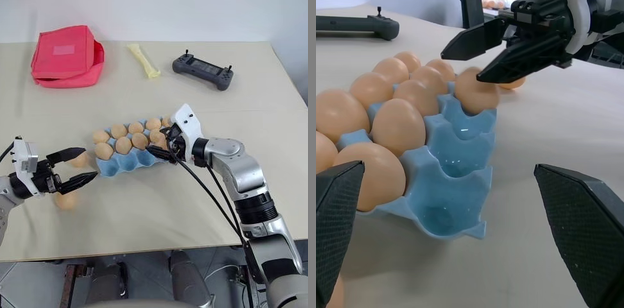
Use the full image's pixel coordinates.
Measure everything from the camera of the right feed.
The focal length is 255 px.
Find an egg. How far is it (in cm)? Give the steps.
Pixel: (477, 90)
Endpoints: (463, 71), (489, 108)
Size in the image = √((489 - 463)² + (108 - 71)²) = 45 px
Physical size ≈ 4.7 cm
Depth = focal length · physical size / size in the image = 255 · 4.7 / 45 = 26.6 cm
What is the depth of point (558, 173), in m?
0.09
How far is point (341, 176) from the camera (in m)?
0.08
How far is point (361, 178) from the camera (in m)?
0.10
